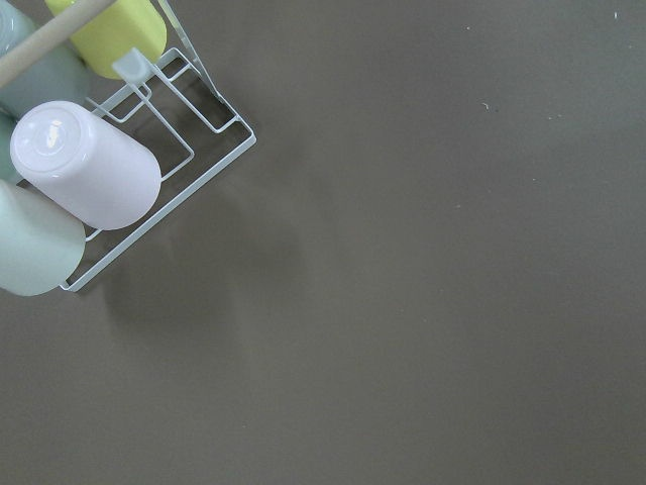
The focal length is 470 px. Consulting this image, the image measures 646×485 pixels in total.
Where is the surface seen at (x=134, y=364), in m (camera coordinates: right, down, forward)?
(-0.170, 0.107, 0.423)

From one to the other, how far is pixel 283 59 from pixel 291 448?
0.37 metres

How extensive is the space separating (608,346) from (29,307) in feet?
1.71

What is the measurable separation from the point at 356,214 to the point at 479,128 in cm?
14.5

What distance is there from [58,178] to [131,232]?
161 millimetres

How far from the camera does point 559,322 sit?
0.41 metres

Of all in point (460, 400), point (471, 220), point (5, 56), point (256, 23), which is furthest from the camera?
point (256, 23)

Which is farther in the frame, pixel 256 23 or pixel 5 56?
pixel 256 23

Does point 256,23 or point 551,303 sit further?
point 256,23

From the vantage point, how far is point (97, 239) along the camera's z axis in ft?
1.48

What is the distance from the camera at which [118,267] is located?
1.456ft

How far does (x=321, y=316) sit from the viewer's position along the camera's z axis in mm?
421

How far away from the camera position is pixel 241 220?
0.45 meters

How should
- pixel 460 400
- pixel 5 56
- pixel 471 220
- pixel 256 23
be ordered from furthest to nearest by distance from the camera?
pixel 256 23, pixel 471 220, pixel 460 400, pixel 5 56

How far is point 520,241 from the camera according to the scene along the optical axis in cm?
42.4

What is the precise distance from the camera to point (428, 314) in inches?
16.37

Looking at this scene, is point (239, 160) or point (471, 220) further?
point (239, 160)

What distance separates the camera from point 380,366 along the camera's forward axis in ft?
1.34

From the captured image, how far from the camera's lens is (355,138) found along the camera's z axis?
45.7cm

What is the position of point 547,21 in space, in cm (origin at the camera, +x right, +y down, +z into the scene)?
(22.5, -22.5, 47.1)

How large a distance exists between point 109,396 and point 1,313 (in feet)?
0.44

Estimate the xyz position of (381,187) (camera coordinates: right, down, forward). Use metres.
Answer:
(0.054, -0.055, 0.444)

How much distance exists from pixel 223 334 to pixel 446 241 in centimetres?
21.9
